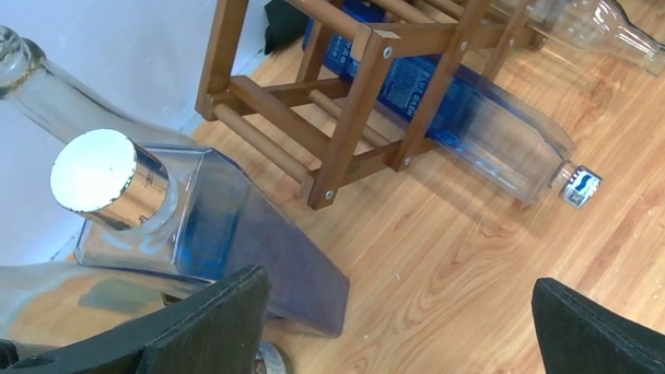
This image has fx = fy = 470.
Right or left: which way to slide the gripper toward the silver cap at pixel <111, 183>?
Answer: left
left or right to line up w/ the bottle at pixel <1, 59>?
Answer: left
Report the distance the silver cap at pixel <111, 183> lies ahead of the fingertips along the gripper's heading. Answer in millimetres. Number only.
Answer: 35
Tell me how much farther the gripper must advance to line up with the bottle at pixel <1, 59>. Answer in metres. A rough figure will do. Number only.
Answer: 0.11
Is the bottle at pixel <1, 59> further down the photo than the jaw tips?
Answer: no
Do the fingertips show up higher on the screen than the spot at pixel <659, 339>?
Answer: yes
